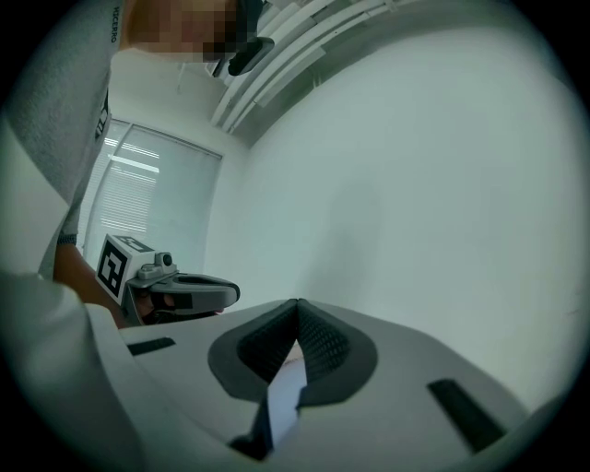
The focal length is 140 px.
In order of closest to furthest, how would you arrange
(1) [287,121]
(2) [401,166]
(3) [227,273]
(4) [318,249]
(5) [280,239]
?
1. (2) [401,166]
2. (4) [318,249]
3. (5) [280,239]
4. (1) [287,121]
5. (3) [227,273]

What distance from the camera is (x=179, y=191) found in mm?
996

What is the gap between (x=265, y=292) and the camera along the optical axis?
2.483ft

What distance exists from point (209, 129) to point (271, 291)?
5.529 ft

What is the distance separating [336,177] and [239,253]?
910mm

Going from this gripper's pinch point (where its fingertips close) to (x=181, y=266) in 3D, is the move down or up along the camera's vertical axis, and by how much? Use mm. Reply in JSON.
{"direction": "down", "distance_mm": 239}

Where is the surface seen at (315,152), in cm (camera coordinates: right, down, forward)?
(10.5, -41.4, 65.4)

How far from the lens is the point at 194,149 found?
1.08 m

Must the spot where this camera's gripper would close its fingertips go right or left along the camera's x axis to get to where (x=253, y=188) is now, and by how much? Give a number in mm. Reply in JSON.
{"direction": "left", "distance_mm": 339}

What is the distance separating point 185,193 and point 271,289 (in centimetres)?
113.1

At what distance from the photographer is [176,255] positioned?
960 millimetres

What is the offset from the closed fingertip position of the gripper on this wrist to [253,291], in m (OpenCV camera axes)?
(-0.268, 0.330, 0.736)

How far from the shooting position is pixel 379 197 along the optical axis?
0.41 m

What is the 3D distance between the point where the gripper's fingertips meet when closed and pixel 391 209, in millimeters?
431

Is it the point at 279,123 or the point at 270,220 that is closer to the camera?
the point at 270,220

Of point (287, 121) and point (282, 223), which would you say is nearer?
point (282, 223)

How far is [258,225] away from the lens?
36.73 inches

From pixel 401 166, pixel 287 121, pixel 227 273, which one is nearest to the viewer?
pixel 401 166

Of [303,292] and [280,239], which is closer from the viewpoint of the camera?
[303,292]

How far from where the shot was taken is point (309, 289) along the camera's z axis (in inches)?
22.17

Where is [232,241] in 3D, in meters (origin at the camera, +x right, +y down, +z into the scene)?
(-0.578, 0.076, 1.217)

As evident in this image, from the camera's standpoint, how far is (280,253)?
2.378ft

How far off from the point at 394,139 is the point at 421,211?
10.96 inches

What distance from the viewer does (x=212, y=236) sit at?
3.816 feet

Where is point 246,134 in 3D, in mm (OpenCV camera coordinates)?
(-604, -1224, 1458)

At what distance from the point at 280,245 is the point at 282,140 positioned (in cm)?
79.5

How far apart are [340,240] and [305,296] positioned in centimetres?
28.4
